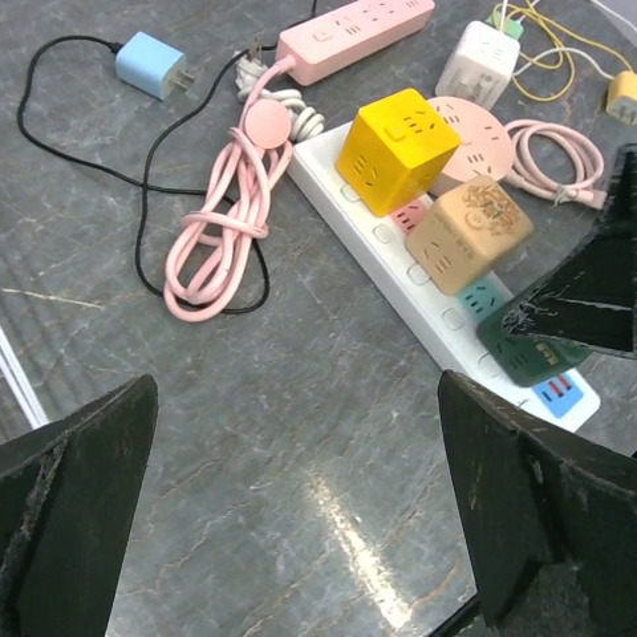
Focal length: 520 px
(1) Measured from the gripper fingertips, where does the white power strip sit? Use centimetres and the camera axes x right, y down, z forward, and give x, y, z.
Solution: [10.0, -1.9, 23.1]
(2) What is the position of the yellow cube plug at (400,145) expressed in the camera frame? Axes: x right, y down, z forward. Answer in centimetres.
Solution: [6.7, -12.1, 35.9]
